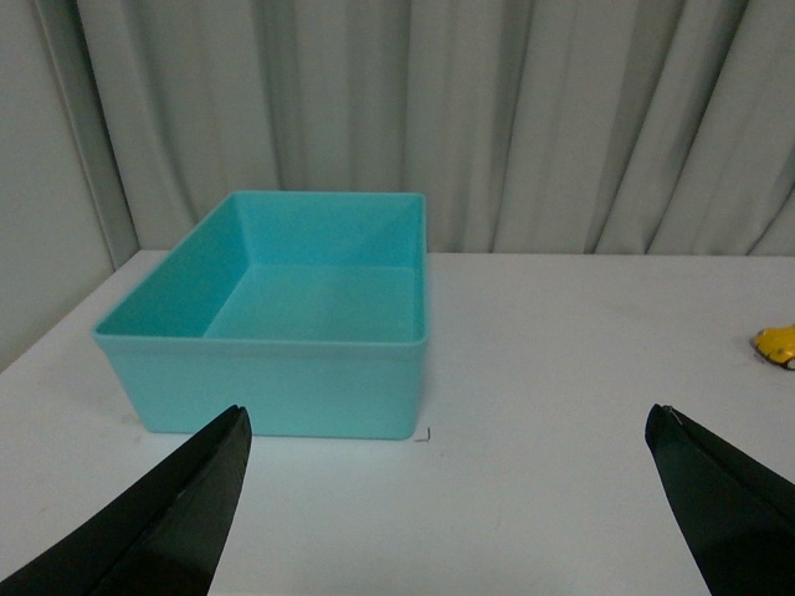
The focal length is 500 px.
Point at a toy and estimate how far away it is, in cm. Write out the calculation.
Location: (774, 344)
Edge pixels: (773, 328), (773, 363)
Span in the image = 363 - 328 = 35 px
Real span ≈ 3.9 cm
Distance from the camera = focal length * real span / span in the image = 500 * 3.9 / 35 = 55.7 cm
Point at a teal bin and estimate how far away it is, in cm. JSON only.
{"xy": [266, 291], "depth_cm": 62.0}
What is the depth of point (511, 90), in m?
0.569
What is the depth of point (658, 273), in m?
0.706
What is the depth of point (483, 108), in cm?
56.9
